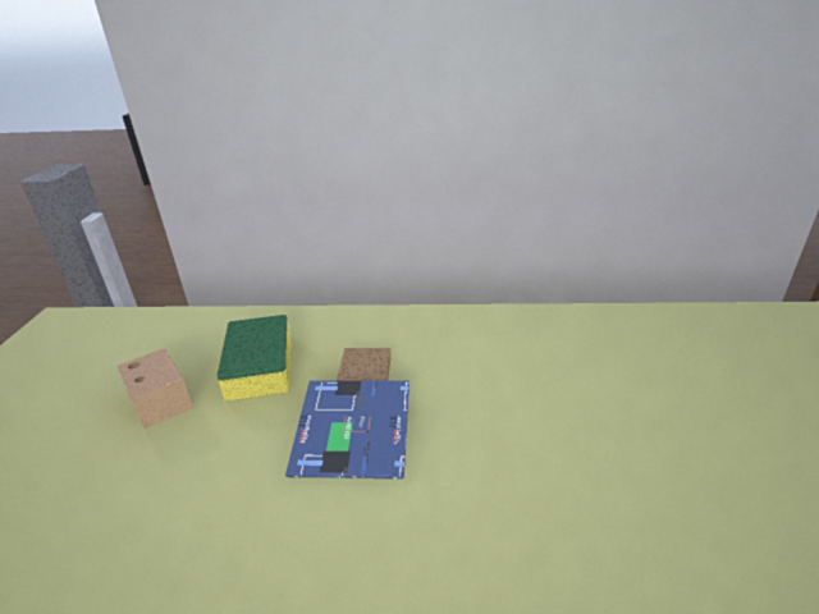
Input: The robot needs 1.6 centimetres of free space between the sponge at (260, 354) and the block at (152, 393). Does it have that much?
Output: yes
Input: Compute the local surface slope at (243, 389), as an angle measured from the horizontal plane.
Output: roughly 90 degrees
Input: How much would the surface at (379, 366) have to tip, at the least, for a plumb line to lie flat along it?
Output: roughly 90 degrees
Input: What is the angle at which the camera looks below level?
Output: roughly 32 degrees
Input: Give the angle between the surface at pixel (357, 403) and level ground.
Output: roughly 8 degrees
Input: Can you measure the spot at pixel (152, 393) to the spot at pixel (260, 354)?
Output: roughly 9.8 centimetres
